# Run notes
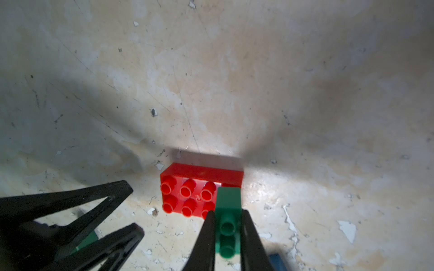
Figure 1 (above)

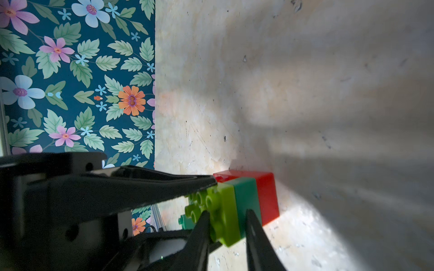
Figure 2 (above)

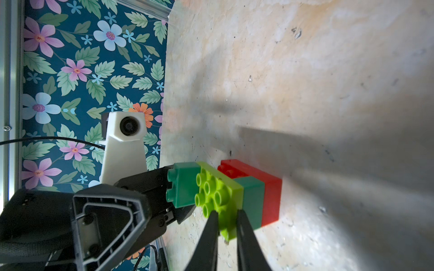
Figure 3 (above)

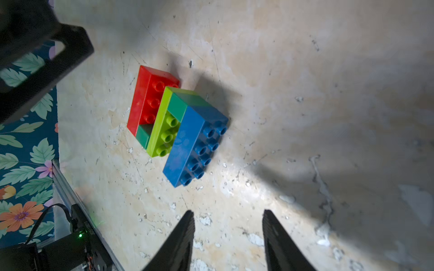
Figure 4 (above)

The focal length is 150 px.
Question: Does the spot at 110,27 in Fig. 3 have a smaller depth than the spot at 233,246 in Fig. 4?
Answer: No.

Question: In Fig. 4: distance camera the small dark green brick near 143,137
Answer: 14.5 cm.

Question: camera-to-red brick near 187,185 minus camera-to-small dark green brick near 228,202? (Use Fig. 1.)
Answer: 2.3 cm.

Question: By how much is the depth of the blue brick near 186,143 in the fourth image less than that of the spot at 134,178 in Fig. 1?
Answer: 3.6 cm.

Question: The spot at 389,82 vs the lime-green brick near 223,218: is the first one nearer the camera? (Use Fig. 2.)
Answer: Yes.

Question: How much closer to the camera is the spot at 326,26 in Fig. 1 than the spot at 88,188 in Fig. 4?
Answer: 24.5 cm.

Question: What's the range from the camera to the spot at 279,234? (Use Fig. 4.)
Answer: 7.4 cm.

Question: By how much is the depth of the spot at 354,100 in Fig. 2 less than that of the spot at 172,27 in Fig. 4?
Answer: 8.0 cm.

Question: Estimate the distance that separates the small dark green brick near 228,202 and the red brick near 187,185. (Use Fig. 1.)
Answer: 3.7 cm.

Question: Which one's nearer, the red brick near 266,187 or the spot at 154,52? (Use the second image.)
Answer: The red brick near 266,187.

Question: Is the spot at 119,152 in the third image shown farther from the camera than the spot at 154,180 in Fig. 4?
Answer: No.

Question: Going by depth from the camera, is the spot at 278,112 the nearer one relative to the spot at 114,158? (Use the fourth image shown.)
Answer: Yes.

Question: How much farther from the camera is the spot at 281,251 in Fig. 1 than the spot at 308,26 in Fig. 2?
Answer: 4.1 cm.

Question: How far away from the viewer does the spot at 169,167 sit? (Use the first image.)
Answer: 12.5 cm.

